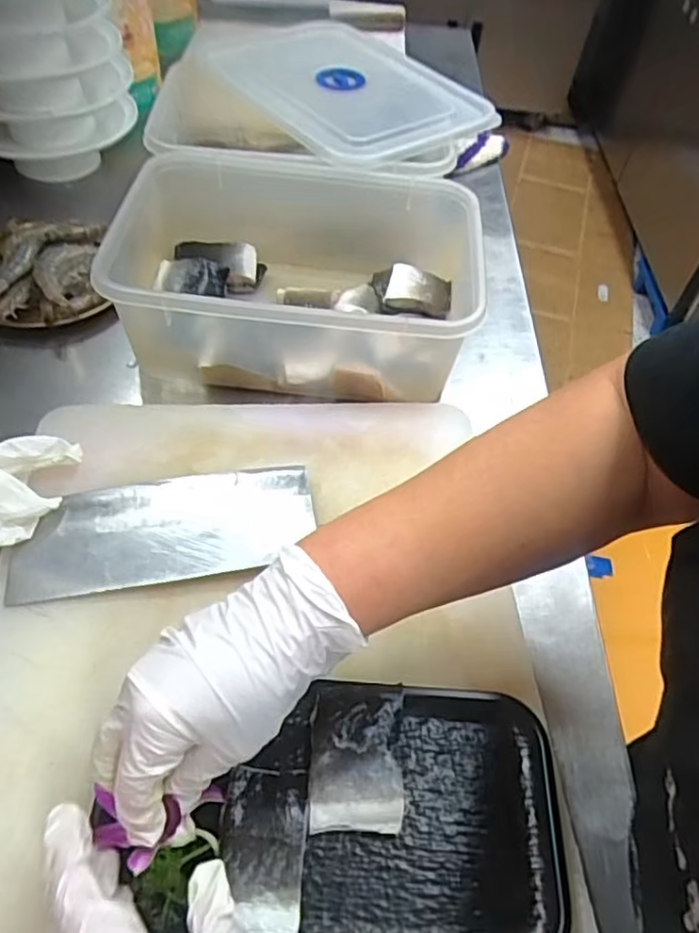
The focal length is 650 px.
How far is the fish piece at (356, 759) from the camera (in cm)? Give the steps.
Opposite edges: (356, 684), (356, 832)
Real span: about 8.0 cm
Apparent span = 832 - 684 = 148 px
Depth = focal length * real span / apparent span = 650 * 8.0 / 148 = 35.1 cm
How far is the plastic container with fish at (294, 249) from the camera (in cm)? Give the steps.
Opposite edges: (92, 261), (485, 306)
Real span: about 36.3 cm
Apparent span = sqrt((485 - 92)^2 + (306 - 261)^2) = 396 px
Depth = focal length * real span / apparent span = 650 * 36.3 / 396 = 59.6 cm
